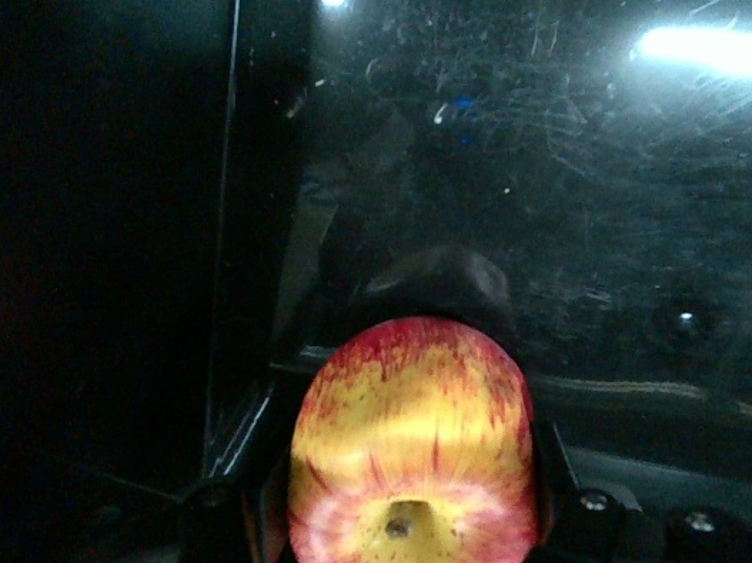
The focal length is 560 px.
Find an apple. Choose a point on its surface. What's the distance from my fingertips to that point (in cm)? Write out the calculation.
Where the fingertips would meet: pixel (417, 464), depth ~ 16.4 cm
Apple: pixel (414, 483), depth ~ 12.0 cm
Forward = object depth - fingertip depth = 12.0 - 16.4 = -4.4 cm
Right of the fingertips ~ 0.2 cm
Down from the fingertips ~ -1.2 cm
Straight-line distance = sqrt(forward**2 + right**2 + down**2) = sqrt((-4.4)**2 + 0.2**2 + (-1.2)**2) = 4.6 cm
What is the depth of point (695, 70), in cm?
14.9
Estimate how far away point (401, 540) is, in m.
0.129
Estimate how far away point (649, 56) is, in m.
0.148
